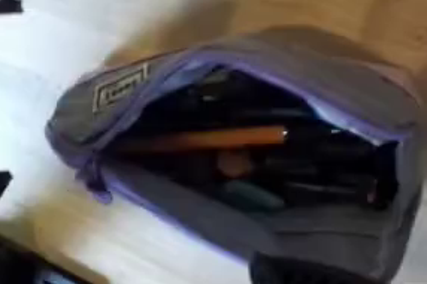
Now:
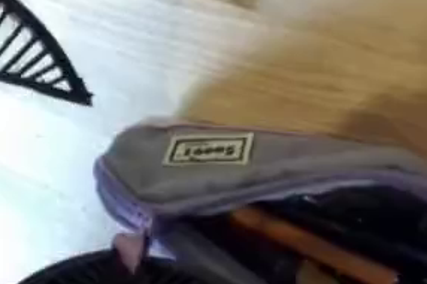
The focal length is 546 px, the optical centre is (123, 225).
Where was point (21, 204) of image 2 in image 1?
[5, 87]
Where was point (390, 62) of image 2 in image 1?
out of view
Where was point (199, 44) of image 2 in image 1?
out of view
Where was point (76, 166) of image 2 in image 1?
[46, 48]
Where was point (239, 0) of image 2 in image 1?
out of view
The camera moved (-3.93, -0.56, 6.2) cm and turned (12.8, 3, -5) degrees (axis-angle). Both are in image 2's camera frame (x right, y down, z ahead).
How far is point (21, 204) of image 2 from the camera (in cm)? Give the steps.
Same point in image 1: (5, 87)
Lens distortion: small
With the camera's turn undone = (5, 87) rotated by (-12.8, -3, 5) degrees = (-14, 200)
Disparity in x = -14 - 21 = -35 px
Pixels from centre = -14 - 123 = -137 px
Depth = (focal length * move right - pixels from centre * move ahead) / disparity = (546 * (-3.93) - (-137) * 6.2) / (-35) = (-2145.78 - (-849.4)) / (-35) = -1296.38 / (-35) = 37.0 cm
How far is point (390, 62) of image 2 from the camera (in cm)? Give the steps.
Same point in image 1: out of view, so can't triangulate
Estimated depth: about 26.3 cm
